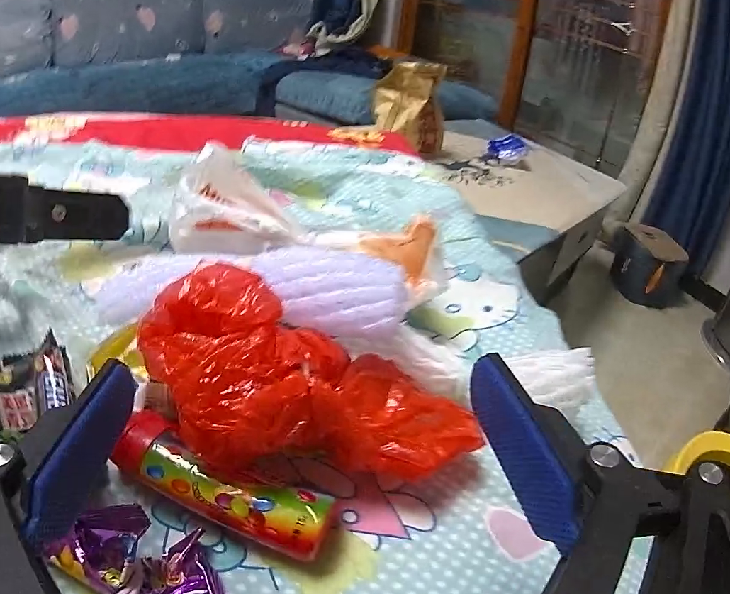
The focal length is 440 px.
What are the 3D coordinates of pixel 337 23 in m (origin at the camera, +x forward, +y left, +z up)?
(2.286, 0.116, 1.655)

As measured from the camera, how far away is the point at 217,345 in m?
0.14

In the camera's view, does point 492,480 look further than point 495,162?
No

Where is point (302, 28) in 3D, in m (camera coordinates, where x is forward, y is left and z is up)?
(2.665, 0.393, 1.897)

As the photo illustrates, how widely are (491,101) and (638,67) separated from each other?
87.7 cm

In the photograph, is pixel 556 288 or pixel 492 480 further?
pixel 556 288

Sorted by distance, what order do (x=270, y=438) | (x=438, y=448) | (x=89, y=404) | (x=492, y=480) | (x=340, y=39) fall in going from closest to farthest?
(x=89, y=404)
(x=270, y=438)
(x=438, y=448)
(x=492, y=480)
(x=340, y=39)

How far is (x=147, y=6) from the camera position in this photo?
1913mm

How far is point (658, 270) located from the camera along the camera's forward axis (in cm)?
144.0

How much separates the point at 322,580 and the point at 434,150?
1.09 m

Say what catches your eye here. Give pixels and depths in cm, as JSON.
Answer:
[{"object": "blue sofa", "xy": [98, 40], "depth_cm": 177.8}, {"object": "purple wrapper", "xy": [148, 572], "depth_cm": 11.9}, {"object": "crumpled red plastic bag", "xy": [283, 366], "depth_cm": 15.2}, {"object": "colourful candy tube", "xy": [226, 497], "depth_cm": 14.3}, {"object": "gold bag", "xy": [410, 103], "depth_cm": 99.2}]

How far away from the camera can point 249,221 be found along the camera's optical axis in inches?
9.50

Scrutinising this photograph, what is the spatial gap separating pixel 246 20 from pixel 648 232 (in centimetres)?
265.5

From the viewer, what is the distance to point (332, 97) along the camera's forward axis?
173.3 centimetres

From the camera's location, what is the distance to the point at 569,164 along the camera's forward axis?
140.9 cm

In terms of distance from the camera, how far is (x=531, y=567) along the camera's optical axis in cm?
15.9

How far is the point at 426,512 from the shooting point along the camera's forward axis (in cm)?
18.0

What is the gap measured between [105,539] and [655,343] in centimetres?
170.0
